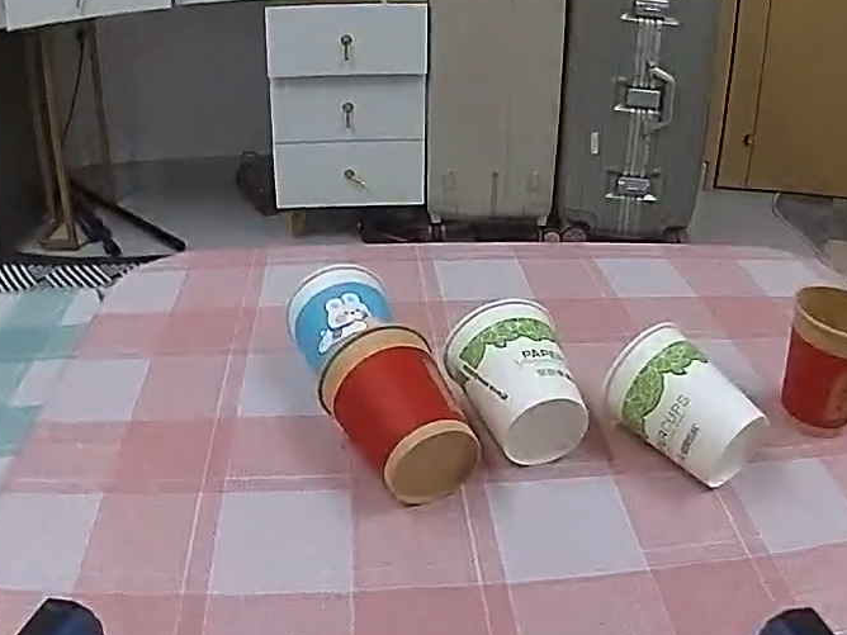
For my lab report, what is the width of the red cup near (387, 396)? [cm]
6.0cm
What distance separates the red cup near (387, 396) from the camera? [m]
0.420m
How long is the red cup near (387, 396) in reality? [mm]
103mm
